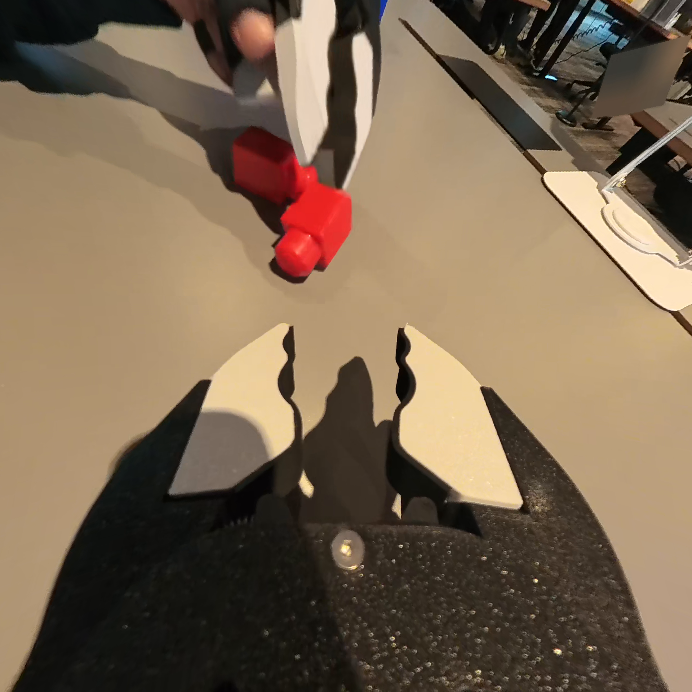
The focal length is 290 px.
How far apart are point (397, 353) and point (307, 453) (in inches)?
2.86

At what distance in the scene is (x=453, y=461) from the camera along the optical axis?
0.067 m

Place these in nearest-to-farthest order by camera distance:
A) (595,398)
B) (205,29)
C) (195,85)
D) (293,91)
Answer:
1. (293,91)
2. (205,29)
3. (595,398)
4. (195,85)

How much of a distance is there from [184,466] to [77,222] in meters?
0.199

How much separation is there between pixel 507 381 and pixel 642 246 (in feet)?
1.048

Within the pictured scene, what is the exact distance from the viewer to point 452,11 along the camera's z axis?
2.027 meters

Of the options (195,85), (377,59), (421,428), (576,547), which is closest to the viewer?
(576,547)

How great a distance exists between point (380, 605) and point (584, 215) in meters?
0.477

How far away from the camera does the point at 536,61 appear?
3.553 meters

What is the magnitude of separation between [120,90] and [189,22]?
4.76 inches

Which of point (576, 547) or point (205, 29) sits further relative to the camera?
point (205, 29)

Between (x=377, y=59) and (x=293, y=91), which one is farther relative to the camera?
(x=377, y=59)

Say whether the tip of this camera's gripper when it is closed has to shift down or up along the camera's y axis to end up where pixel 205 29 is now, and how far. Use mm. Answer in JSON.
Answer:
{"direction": "up", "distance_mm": 170}

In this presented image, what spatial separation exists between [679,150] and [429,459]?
5.723 feet

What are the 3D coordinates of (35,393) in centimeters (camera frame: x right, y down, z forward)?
(-14.2, 2.2, 13.3)

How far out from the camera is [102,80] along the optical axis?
0.241 meters

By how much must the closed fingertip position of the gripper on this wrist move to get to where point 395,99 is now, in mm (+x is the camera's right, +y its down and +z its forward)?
(65, -309, 233)

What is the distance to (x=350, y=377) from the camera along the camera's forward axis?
0.591ft

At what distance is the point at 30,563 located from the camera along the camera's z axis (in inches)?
4.28

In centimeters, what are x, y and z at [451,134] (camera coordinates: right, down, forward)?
(13.5, -27.2, 37.4)

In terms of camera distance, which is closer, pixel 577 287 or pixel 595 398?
pixel 595 398

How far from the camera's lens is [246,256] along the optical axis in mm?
200

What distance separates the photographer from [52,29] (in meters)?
0.202

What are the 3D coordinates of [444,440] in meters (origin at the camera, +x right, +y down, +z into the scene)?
(0.024, 0.023, 0.072)

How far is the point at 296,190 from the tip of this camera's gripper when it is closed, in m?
0.136

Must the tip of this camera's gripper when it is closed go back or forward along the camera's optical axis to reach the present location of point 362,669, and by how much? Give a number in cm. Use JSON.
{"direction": "back", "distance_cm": 10.6}

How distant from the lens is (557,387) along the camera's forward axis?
0.732 feet
